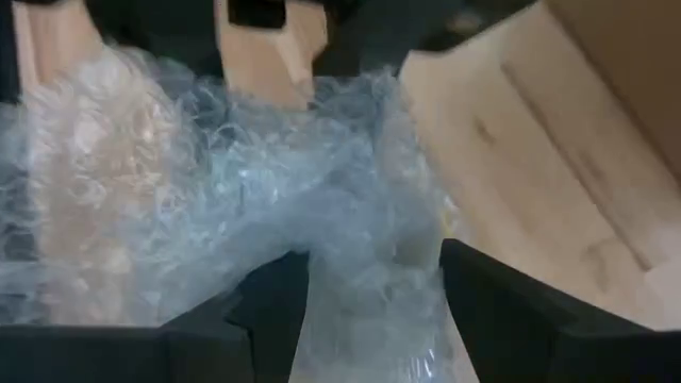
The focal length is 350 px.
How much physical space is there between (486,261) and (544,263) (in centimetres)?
18.0

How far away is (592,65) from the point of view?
0.940 feet

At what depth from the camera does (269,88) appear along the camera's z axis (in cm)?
26.7

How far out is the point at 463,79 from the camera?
0.960 feet

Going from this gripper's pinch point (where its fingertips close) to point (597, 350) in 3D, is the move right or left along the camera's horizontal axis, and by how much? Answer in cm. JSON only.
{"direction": "right", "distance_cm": 2.7}

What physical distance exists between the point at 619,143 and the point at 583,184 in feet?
0.18

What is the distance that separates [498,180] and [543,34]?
16.8cm

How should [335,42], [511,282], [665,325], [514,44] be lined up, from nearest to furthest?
[511,282] < [335,42] < [665,325] < [514,44]

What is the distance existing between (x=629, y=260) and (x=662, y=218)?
0.05 metres

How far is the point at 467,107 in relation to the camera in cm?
28.0

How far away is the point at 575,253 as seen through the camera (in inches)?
9.42

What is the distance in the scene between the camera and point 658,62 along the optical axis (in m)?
0.24

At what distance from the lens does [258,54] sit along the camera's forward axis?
0.915 ft

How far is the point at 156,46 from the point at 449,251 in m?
0.11

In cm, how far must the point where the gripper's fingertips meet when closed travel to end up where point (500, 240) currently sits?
16.3

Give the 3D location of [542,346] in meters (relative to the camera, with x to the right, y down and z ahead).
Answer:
(0.036, 0.027, 0.061)

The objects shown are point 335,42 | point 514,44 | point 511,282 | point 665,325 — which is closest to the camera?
point 511,282

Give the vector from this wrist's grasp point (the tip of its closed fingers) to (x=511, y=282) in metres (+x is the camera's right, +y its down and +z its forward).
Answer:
(0.026, 0.001, -0.035)

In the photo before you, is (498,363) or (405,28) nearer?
(498,363)

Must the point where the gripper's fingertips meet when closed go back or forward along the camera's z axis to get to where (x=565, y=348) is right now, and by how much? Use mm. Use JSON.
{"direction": "back", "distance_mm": 54}

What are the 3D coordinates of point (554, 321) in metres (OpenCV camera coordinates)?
(0.037, 0.022, 0.059)

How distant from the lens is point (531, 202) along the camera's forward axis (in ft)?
0.83

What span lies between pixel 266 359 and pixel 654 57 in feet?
1.06

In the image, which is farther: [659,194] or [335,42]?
[659,194]

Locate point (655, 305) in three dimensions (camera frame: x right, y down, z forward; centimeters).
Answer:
(21.1, 7.6, 22.9)

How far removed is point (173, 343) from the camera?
3.5 cm

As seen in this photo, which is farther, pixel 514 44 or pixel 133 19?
pixel 514 44
